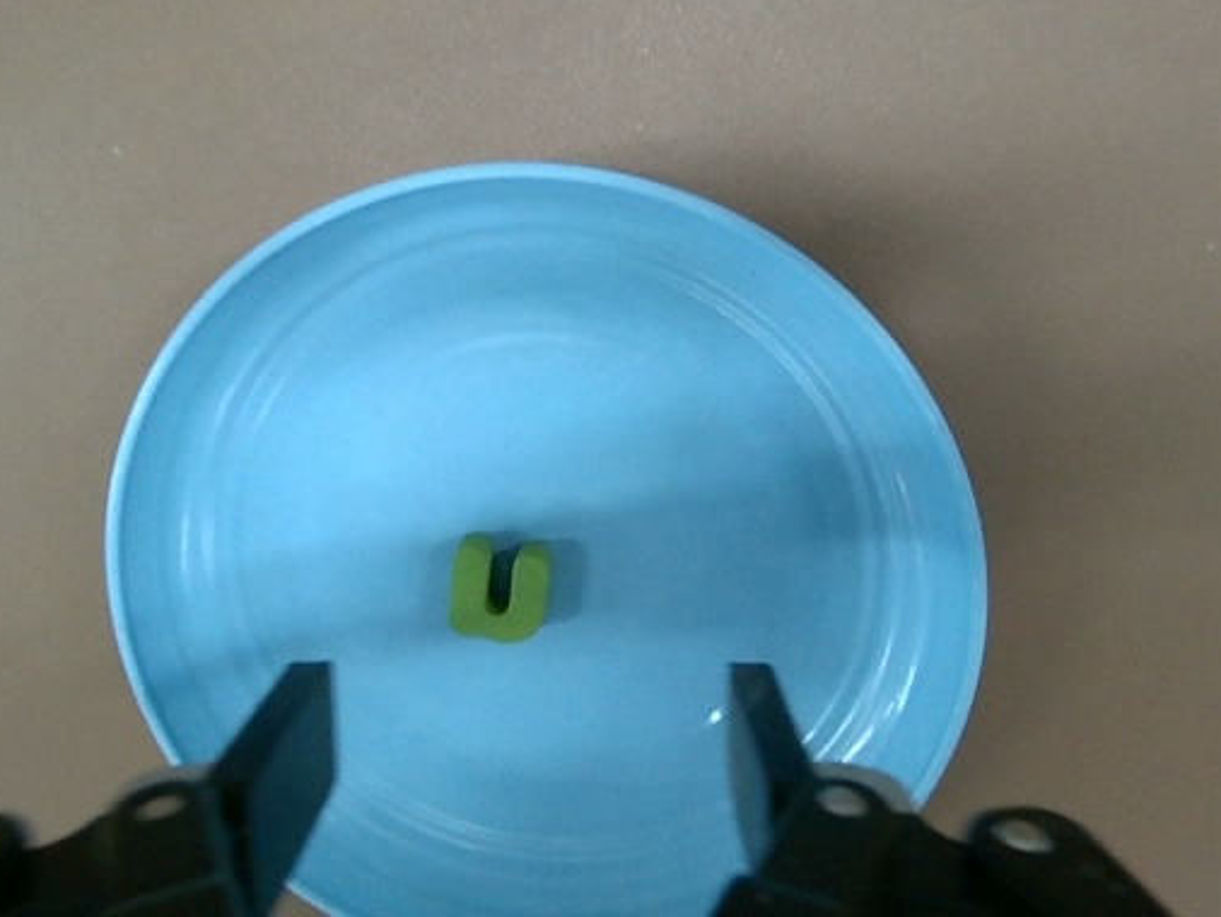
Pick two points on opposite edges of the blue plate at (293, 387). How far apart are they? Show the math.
Actual span ≈ 19.4 cm
Opposite edges: (107, 540), (980, 540)
Apparent span = 980 − 107 = 873 px
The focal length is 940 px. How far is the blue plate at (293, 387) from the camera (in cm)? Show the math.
Distance from the camera = focal length × actual span / apparent span = 940 × 19.4 / 873 = 20.9 cm
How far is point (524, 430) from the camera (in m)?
0.22
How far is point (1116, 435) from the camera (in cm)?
21.4
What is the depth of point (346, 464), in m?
0.23
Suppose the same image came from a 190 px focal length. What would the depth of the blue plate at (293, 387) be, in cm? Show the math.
Distance from the camera = focal length × actual span / apparent span = 190 × 19.4 / 873 = 4.2 cm
